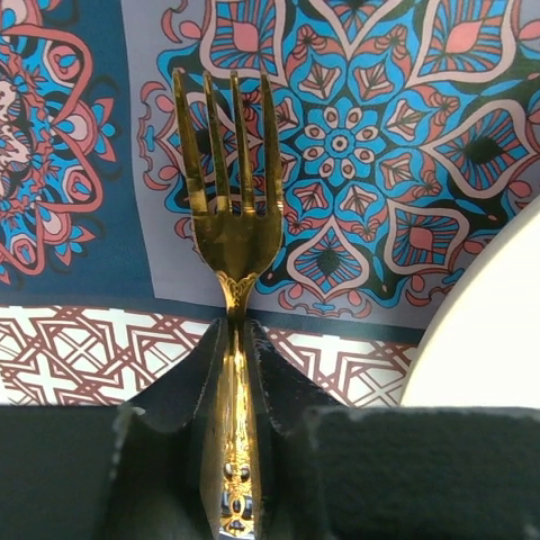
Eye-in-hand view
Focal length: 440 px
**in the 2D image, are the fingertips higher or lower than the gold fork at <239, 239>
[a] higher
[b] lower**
[b] lower

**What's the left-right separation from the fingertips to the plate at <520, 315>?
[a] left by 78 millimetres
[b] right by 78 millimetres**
[b] right by 78 millimetres

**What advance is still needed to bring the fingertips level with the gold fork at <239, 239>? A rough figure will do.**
9 millimetres

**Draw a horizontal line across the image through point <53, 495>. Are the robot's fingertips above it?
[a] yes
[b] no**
[a] yes

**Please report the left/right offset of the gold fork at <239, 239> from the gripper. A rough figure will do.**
right by 1 millimetre

